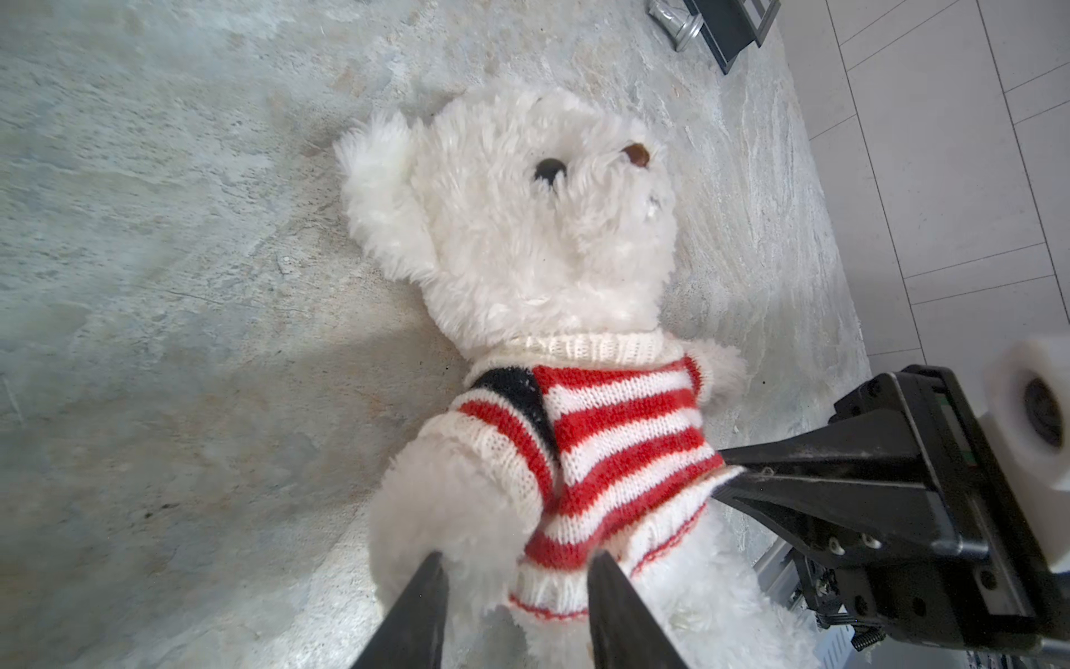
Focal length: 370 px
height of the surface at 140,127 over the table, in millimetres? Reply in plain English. The surface at 140,127 is 0 mm above the table.
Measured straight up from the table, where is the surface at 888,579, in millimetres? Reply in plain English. Relative to the table, the height of the surface at 888,579 is 115 mm.
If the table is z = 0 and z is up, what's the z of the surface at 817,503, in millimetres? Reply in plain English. The surface at 817,503 is 109 mm above the table.
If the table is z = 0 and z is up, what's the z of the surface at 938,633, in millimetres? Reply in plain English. Measured up from the table, the surface at 938,633 is at 129 mm.
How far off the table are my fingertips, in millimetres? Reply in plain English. The fingertips are 93 mm off the table.
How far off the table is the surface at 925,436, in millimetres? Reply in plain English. The surface at 925,436 is 137 mm above the table.
